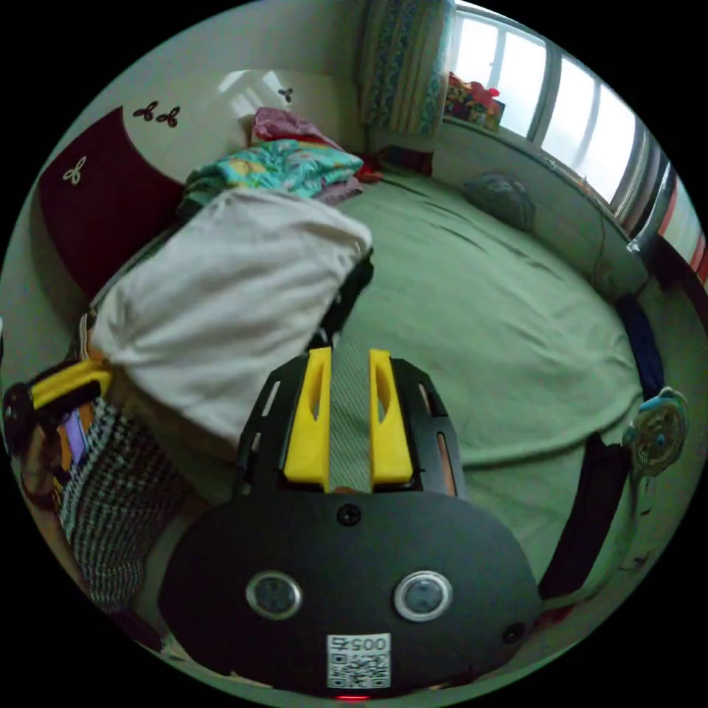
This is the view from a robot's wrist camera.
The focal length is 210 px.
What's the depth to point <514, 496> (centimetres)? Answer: Maybe 25.5 centimetres.
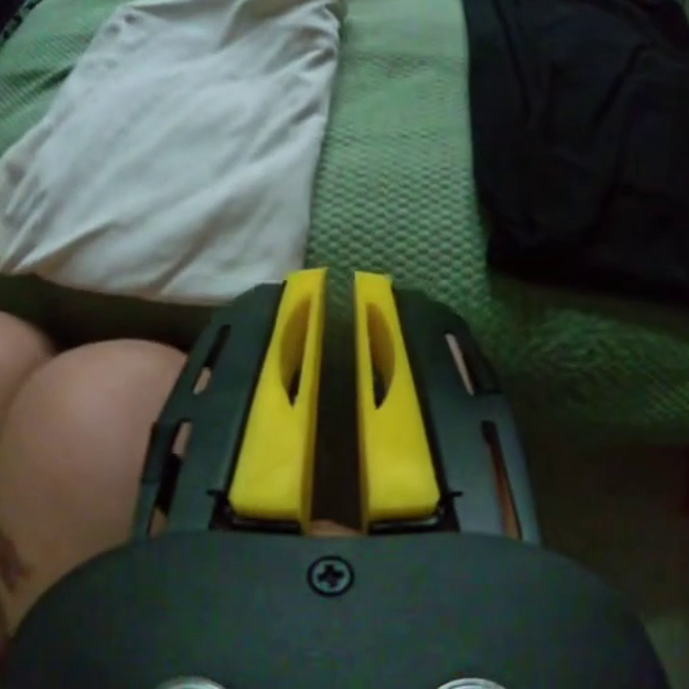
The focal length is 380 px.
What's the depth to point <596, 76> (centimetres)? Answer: Maybe 24.5 centimetres.
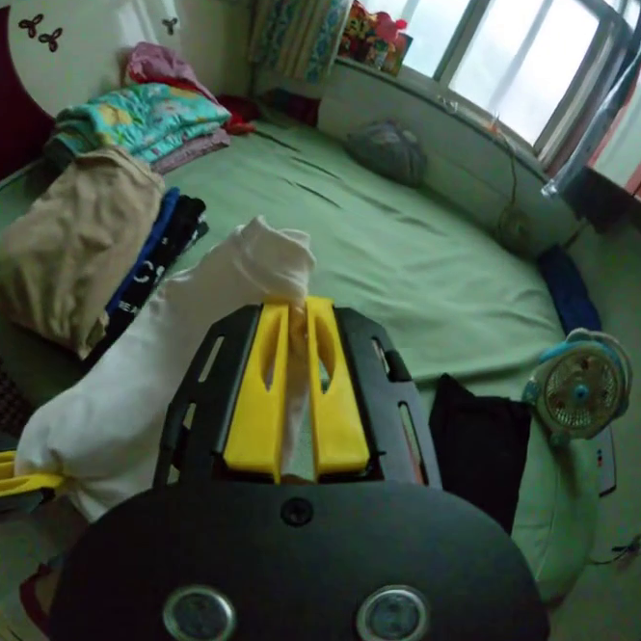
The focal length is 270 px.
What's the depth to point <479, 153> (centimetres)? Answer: Maybe 122.6 centimetres.
